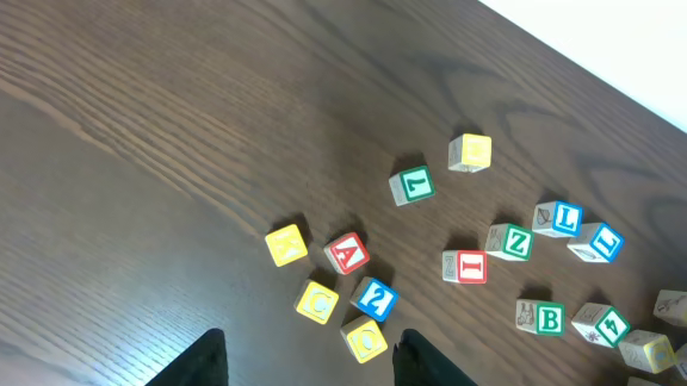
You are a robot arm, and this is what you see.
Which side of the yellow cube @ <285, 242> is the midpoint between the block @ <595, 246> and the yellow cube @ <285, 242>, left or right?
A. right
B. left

A. right

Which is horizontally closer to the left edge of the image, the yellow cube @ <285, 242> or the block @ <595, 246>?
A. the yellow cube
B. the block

A. the yellow cube

